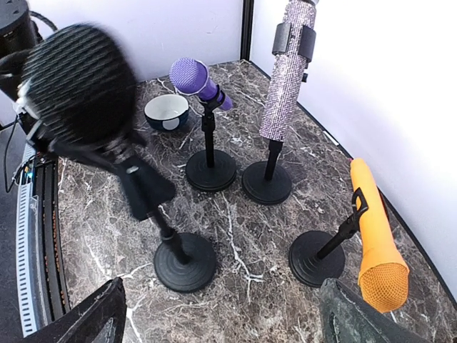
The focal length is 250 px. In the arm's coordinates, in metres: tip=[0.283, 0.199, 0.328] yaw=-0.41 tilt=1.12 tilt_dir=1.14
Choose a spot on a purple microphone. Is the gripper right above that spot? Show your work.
Purple microphone: at (189, 75)
Spot straight below the gripper: (214, 328)
Gap right in the image ≈ -0.038 m
Gap up in the image ≈ 0.247 m
Image right, in the arm's axes = (cos(yaw), sin(yaw)) = (cos(-0.41), sin(-0.41)) = (0.917, -0.399)
Image up, in the arm's axes = (-sin(yaw), cos(yaw)) = (0.399, 0.917)
Move = gap right * image right + gap up * image up = -0.038 * (0.917, -0.399) + 0.247 * (0.399, 0.917) = (0.064, 0.242) m
New position = tip + move = (0.283, 0.199) + (0.064, 0.242) = (0.347, 0.441) m
Length of the move = sqrt(0.064^2 + 0.242^2) = 0.250 m
Lined up (within 0.02 m)? 0.250 >= 0.02, so no
